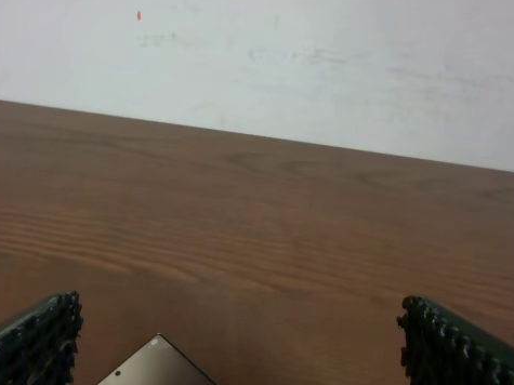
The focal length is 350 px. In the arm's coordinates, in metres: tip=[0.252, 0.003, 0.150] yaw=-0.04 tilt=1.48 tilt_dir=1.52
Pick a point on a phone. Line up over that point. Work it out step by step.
Phone: pixel (158, 367)
Where the gripper would land: below the image
Offset right in the image ≈ -0.042 m
Offset up in the image ≈ 0.082 m
Image right, in the arm's axes = (cos(yaw), sin(yaw)) = (cos(-0.04), sin(-0.04)) = (0.999, -0.040)
Image up, in the arm's axes = (-sin(yaw), cos(yaw)) = (0.040, 0.999)
Move = offset right × image right + offset up × image up = -0.042 × (0.999, -0.040) + 0.082 × (0.040, 0.999) = (-0.039, 0.084) m
Goal = tip + move = (0.252, 0.003) + (-0.039, 0.084) = (0.213, 0.087) m
Length of the move = √((-0.039)² + 0.084²) = 0.093 m
Lined up already (within 0.02 m)? 0.093 ≥ 0.02, so no
